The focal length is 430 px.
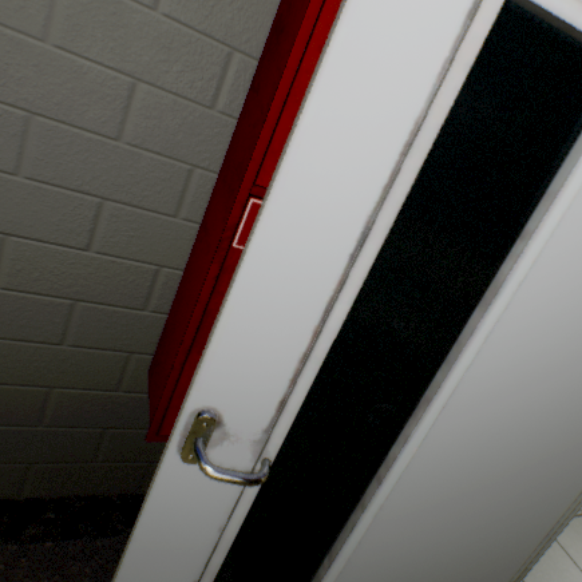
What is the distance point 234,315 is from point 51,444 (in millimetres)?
1185

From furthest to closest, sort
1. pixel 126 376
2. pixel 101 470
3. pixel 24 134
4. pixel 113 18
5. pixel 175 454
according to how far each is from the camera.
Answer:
pixel 101 470 > pixel 126 376 > pixel 24 134 > pixel 113 18 > pixel 175 454

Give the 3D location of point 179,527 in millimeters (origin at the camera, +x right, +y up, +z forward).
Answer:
(-235, -504, 995)

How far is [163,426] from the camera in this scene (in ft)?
4.30

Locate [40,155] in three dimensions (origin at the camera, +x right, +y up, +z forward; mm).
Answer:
(-631, 349, 1103)

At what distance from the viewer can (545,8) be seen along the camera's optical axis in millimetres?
565

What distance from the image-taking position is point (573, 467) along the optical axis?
40.0 inches

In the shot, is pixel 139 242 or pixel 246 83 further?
pixel 139 242

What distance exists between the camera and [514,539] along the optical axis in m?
1.11

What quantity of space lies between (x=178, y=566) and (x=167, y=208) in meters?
0.90

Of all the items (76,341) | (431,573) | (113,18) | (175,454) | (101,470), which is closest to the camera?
(175,454)

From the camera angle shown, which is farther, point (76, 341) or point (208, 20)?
point (76, 341)

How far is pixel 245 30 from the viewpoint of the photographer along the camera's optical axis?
1078 mm

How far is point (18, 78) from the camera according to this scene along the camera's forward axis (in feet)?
3.29

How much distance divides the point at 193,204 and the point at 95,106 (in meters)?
0.35

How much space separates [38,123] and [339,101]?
32.8 inches

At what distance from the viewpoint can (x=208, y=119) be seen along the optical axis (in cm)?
117

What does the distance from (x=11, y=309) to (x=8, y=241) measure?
215 mm

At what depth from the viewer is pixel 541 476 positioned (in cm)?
102

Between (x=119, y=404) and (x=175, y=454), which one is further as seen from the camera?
(x=119, y=404)

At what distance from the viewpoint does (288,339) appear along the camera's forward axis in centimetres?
80

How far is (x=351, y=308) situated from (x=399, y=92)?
39cm

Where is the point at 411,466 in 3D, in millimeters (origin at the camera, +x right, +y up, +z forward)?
(269, -382, 970)
